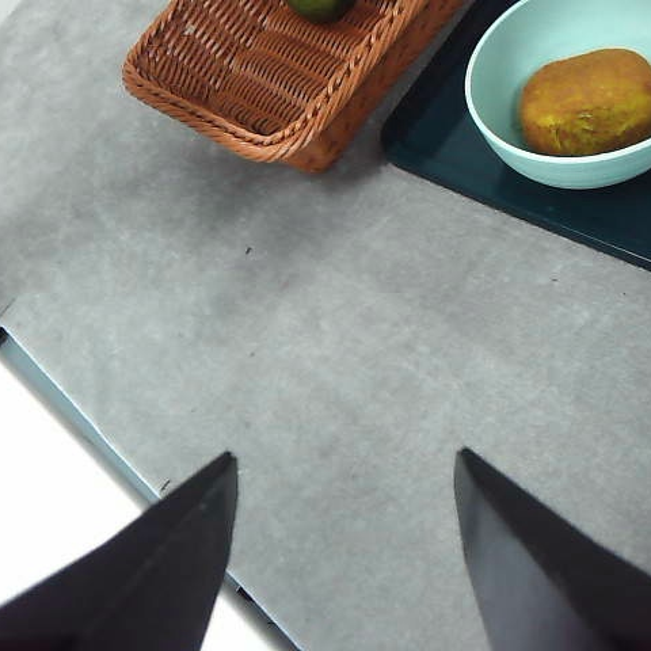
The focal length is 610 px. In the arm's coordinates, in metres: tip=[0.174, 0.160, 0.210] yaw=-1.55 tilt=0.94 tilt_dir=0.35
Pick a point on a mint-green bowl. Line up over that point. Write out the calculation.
Mint-green bowl: pixel (487, 101)
Spot straight below the gripper: (511, 576)
Gap right in the picture ≈ 0.027 m (as if seen from straight overhead; perspective puts the point's pixel left of the landing spot)
Gap up in the picture ≈ 0.230 m
Picture right, in the arm's axes = (cos(yaw), sin(yaw)) = (cos(-1.55), sin(-1.55)) = (0.021, -1.000)
Picture up, in the arm's axes = (-sin(yaw), cos(yaw)) = (1.000, 0.021)
Move = gap right * picture right + gap up * picture up = 0.027 * (0.021, -1.000) + 0.230 * (1.000, 0.021) = (0.231, -0.022) m
Goal = tip + move = (0.174, 0.160) + (0.231, -0.022) = (0.405, 0.138) m
Distance to move = sqrt(0.231^2 + (-0.022)^2) = 0.232 m
Lined up before moving (within 0.02 m)? 0.232 >= 0.02, so no
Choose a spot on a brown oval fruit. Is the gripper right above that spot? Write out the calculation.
Brown oval fruit: pixel (590, 101)
Spot straight below the gripper: (511, 576)
Gap right in the picture ≈ 0.074 m
Gap up in the picture ≈ 0.207 m
Picture right, in the arm's axes = (cos(yaw), sin(yaw)) = (cos(-1.55), sin(-1.55)) = (0.021, -1.000)
Picture up, in the arm's axes = (-sin(yaw), cos(yaw)) = (1.000, 0.021)
Move = gap right * picture right + gap up * picture up = 0.074 * (0.021, -1.000) + 0.207 * (1.000, 0.021) = (0.209, -0.070) m
Goal = tip + move = (0.174, 0.160) + (0.209, -0.070) = (0.383, 0.090) m
Distance to move = sqrt(0.209^2 + (-0.070)^2) = 0.220 m
Lined up (within 0.02 m)? 0.220 >= 0.02, so no
